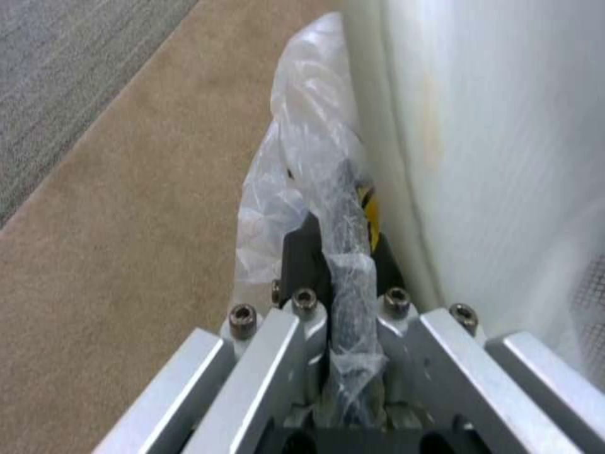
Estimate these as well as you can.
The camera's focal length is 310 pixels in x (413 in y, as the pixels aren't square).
pixel x=51, y=32 or pixel x=74, y=173 farther away	pixel x=51, y=32
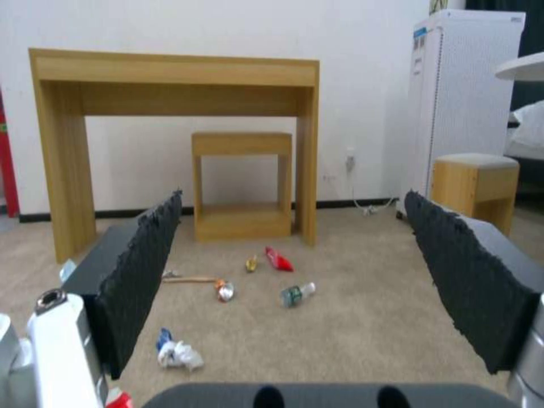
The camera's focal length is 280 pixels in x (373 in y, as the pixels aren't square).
the bottle at pixel x=297, y=293 or pixel x=402, y=349 farther away	the bottle at pixel x=297, y=293
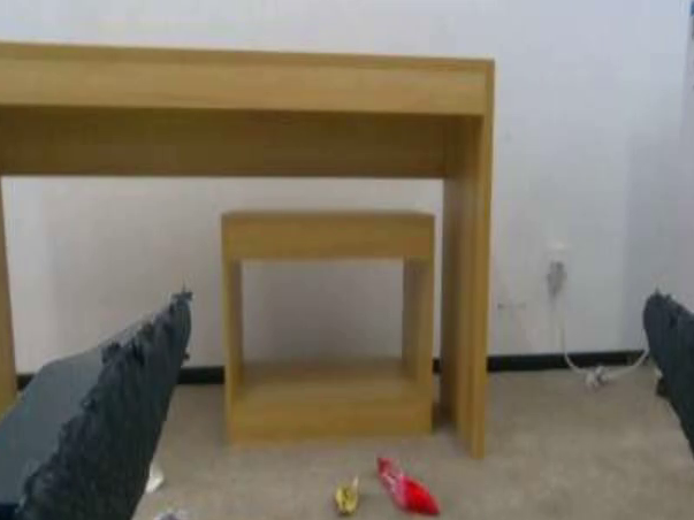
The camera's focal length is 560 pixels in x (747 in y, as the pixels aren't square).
pixel x=565, y=112 or pixel x=470, y=125 farther away	pixel x=565, y=112
